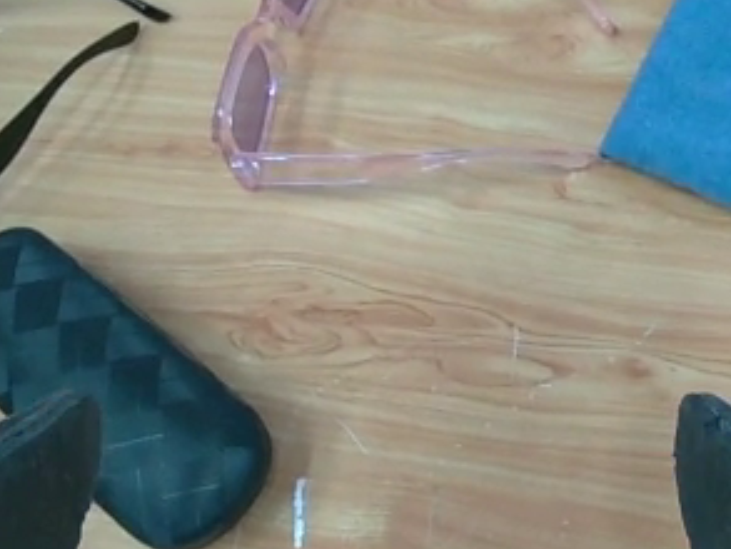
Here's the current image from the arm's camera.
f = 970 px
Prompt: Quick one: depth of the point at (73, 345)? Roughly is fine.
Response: 360 millimeters

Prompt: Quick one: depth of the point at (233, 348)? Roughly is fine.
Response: 393 millimeters

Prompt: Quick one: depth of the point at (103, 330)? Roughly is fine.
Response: 362 millimeters

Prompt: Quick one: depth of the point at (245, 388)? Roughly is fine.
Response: 384 millimeters

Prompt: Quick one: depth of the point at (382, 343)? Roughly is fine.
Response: 382 millimeters

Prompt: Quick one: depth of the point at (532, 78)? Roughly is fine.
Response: 426 millimeters

